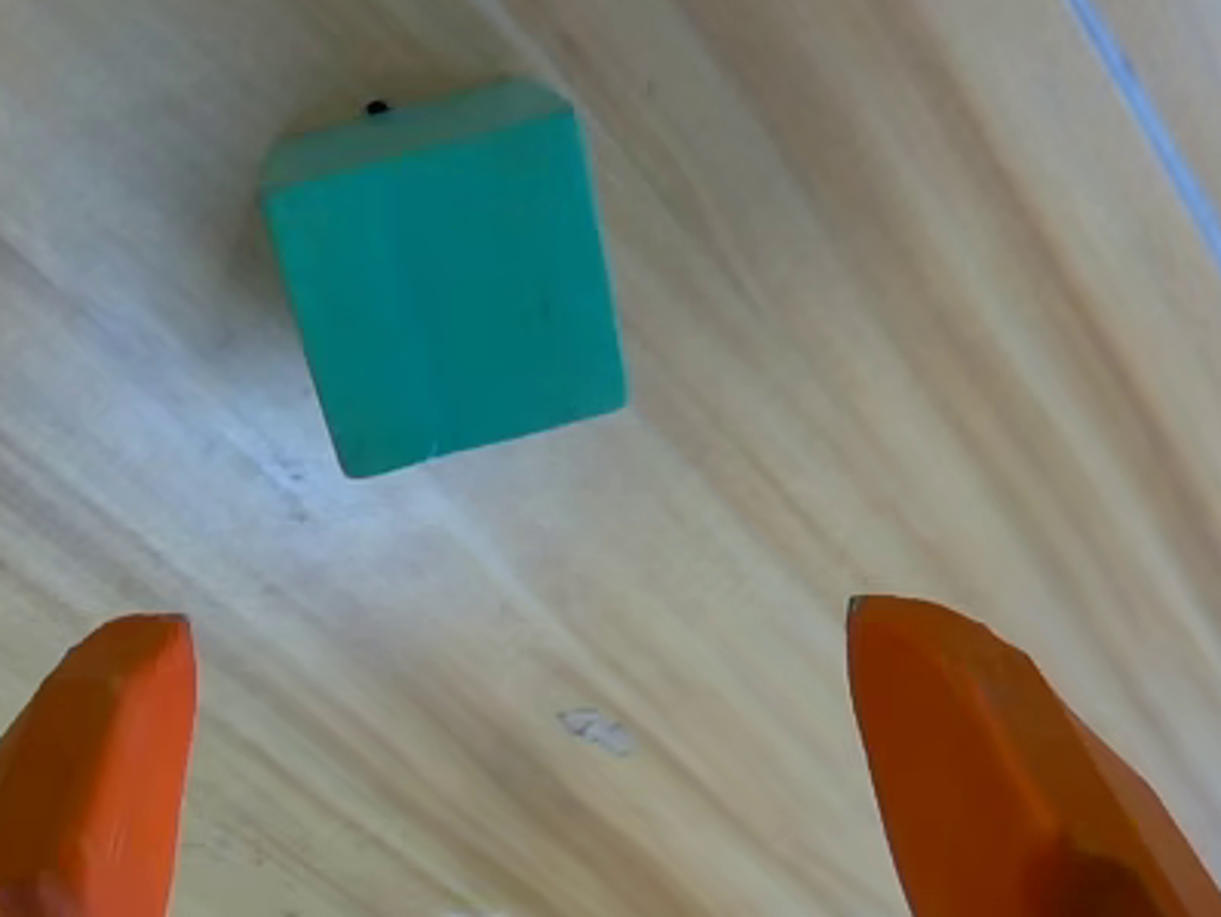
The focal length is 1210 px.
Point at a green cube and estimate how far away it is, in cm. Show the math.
Position in the image: (443, 277)
Endpoints: (294, 312), (599, 230)
Apparent span = √((599 - 294)² + (312 - 230)²) = 316 px
Actual span ≈ 4.0 cm
Distance = focal length × actual span / apparent span = 1210 × 4.0 / 316 = 15.3 cm
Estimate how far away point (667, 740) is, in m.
0.242
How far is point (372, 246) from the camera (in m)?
0.151
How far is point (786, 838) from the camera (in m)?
0.258
